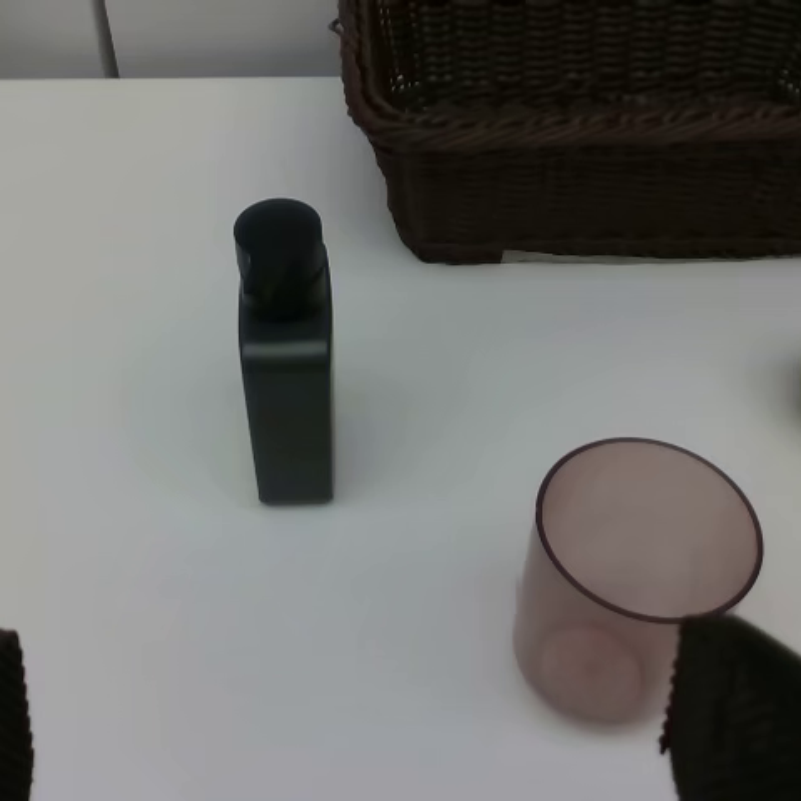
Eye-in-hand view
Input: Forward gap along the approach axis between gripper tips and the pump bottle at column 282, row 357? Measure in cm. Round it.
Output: 23 cm
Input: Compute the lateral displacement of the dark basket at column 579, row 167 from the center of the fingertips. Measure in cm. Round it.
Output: right: 12 cm
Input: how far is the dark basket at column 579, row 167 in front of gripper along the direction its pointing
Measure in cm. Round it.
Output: 37 cm
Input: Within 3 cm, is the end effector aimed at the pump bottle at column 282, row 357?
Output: no
